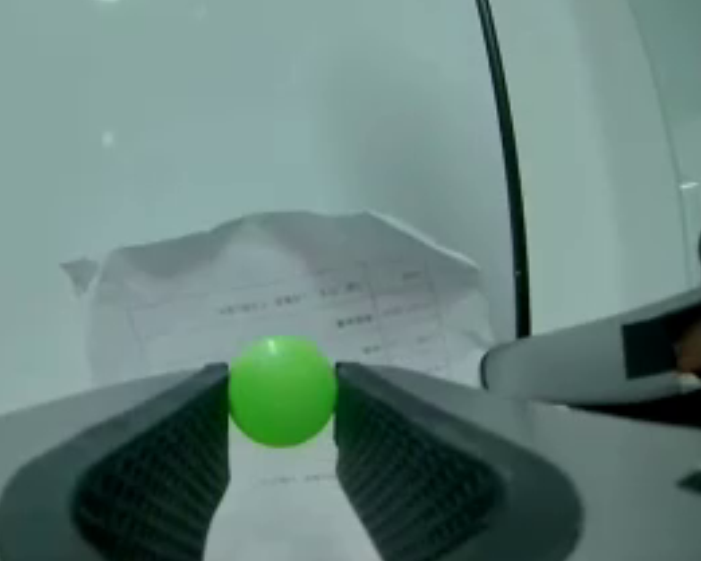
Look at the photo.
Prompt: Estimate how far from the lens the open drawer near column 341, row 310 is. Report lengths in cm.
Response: not found

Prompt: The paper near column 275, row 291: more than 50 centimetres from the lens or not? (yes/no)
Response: no

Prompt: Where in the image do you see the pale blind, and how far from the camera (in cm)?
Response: not in the image

